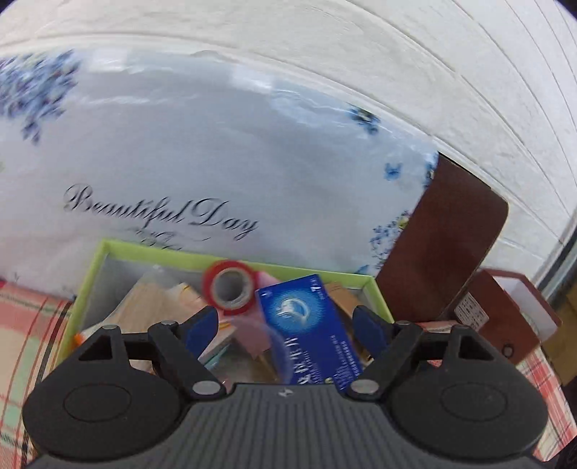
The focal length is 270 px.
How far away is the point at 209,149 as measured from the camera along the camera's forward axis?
7.07 inches

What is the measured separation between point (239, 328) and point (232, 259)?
0.064 metres

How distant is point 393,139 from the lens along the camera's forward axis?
0.665ft

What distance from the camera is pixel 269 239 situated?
238 mm

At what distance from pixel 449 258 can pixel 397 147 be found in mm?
198

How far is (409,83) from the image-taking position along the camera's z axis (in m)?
0.194

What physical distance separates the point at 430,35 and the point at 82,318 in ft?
1.235

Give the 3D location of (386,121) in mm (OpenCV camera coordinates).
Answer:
(87, -105, 200)

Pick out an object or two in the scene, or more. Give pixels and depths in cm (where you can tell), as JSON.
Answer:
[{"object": "red-and-green plaid tablecloth", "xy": [21, 324]}, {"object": "light-green open box", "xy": [192, 259], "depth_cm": 22.9}, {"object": "red tape roll", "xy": [208, 285], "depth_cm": 21.3}, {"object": "brown rounded board", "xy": [450, 235], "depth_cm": 29.1}, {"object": "blue carton", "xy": [310, 324], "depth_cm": 19.6}, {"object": "brown open box", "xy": [505, 317], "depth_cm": 32.4}]

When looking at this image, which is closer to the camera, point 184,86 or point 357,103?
point 184,86

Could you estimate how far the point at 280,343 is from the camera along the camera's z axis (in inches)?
7.36

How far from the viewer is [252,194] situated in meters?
0.209

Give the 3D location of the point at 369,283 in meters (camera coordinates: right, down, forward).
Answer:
(0.094, 0.043, 0.285)

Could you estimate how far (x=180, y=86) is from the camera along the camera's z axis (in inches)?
5.82

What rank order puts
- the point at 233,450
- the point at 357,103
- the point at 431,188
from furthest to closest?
the point at 431,188, the point at 357,103, the point at 233,450

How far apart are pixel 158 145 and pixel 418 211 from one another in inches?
9.83

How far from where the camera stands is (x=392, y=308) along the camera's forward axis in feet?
1.164

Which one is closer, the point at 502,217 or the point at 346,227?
the point at 346,227
